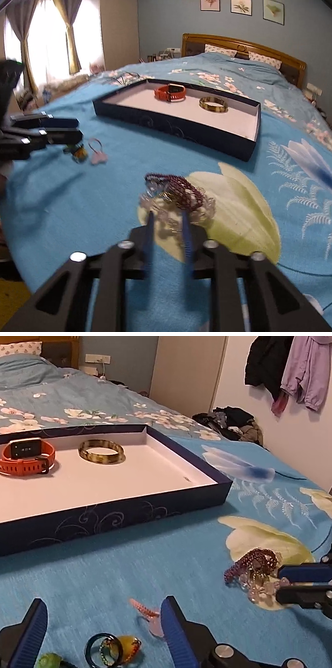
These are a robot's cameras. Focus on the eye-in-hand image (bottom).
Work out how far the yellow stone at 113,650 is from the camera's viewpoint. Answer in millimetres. ~118 millimetres
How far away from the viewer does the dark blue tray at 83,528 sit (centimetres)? ~19.1 centimetres
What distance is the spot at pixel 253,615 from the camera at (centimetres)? ~17.7 centimetres
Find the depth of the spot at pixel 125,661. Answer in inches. ~4.6 inches
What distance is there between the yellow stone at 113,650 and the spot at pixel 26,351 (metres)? ~2.116 metres
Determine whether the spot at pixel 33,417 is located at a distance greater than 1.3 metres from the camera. No
